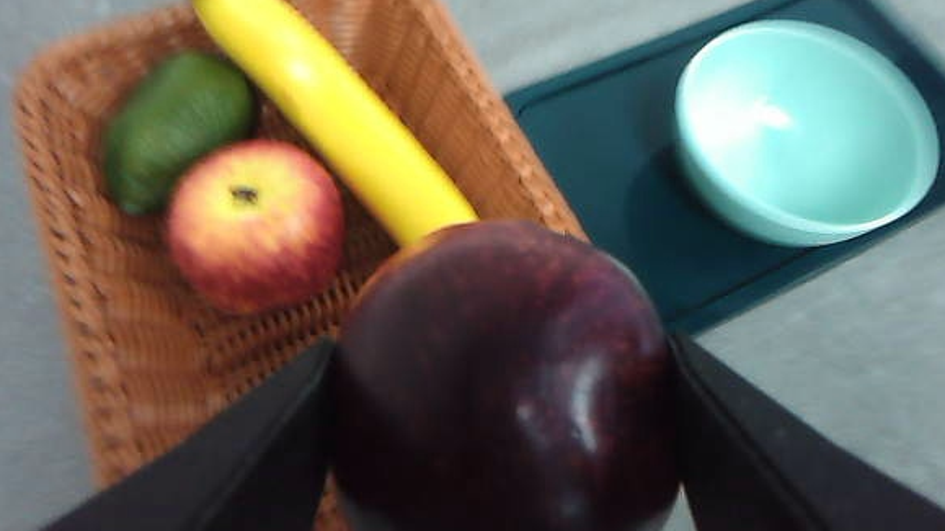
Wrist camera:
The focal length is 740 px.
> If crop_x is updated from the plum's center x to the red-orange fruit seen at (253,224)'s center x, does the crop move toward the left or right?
Left.
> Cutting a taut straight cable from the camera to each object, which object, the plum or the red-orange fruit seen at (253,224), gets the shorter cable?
The plum.
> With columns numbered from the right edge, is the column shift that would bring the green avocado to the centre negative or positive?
Negative.
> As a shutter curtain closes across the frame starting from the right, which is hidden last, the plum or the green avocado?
The green avocado.
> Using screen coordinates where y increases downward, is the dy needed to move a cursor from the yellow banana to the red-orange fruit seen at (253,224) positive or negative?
Positive.
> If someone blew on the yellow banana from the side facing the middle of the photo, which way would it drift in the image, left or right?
Left.
